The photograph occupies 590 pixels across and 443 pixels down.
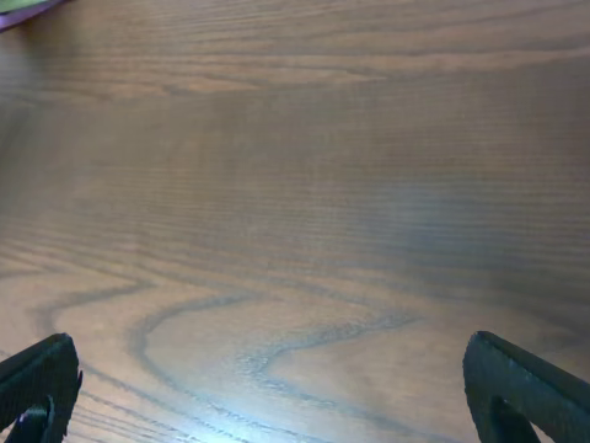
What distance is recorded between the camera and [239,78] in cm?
35.5

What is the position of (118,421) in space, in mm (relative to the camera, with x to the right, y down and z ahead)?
(-125, 142, 272)

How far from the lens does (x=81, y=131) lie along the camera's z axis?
15.20 inches

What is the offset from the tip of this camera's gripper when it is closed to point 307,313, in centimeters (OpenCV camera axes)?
(1.6, 2.6, 17.2)

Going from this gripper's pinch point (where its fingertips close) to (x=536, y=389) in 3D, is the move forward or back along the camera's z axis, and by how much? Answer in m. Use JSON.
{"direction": "back", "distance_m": 0.023}

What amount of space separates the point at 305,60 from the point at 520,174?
0.189 metres

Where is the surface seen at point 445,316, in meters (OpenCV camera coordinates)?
(0.089, 0.057, 0.245)

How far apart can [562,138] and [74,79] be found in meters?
0.453

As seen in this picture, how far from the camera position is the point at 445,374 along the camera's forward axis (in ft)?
0.771

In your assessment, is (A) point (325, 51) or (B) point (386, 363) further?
(A) point (325, 51)

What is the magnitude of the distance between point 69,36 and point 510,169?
1.581 feet

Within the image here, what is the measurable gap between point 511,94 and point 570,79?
0.117ft

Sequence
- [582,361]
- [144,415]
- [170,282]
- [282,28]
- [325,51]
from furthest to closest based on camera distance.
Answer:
[282,28] > [325,51] > [170,282] > [144,415] > [582,361]

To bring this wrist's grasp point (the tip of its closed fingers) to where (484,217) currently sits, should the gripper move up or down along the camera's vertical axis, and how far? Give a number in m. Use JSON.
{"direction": "up", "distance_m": 0.037}

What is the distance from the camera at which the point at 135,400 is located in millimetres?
274

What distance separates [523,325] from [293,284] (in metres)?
0.137

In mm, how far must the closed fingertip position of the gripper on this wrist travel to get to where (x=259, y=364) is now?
179

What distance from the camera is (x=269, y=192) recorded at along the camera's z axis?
0.306 metres

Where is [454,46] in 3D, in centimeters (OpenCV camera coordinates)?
(12.0, -13.3, 31.0)

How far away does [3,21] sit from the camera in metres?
0.477

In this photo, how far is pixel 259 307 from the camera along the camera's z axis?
276mm

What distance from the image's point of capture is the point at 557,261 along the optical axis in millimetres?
241

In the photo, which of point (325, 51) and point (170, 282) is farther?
point (325, 51)

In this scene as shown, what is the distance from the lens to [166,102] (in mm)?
368

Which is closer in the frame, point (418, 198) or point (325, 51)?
point (418, 198)

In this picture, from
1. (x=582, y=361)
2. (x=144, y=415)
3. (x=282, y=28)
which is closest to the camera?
(x=582, y=361)

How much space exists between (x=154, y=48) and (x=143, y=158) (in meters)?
0.131
